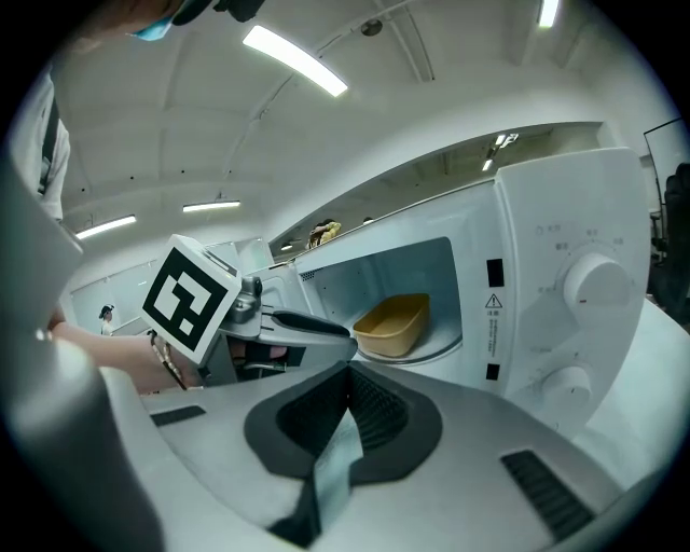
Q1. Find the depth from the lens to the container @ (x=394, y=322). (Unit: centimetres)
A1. approx. 35 cm

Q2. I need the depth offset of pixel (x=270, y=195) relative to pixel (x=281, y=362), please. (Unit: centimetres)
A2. approx. 384 cm

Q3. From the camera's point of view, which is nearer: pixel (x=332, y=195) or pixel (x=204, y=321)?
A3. pixel (x=204, y=321)

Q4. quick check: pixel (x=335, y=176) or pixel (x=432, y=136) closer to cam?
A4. pixel (x=432, y=136)

